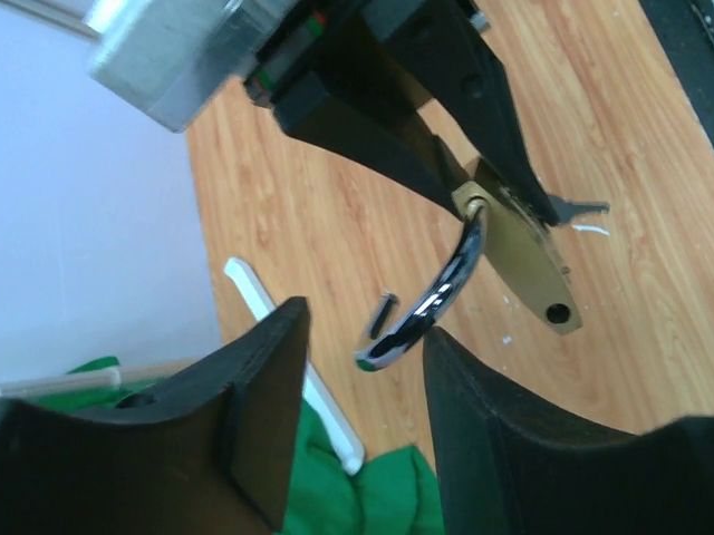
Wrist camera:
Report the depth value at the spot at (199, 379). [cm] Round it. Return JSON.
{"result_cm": 8}
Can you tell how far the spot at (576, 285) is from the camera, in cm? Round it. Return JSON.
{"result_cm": 46}
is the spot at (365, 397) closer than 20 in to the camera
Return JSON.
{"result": false}
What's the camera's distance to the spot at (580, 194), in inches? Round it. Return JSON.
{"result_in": 18}
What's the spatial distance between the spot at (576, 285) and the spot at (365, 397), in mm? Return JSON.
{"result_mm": 289}
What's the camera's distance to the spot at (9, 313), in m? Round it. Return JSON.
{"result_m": 0.60}
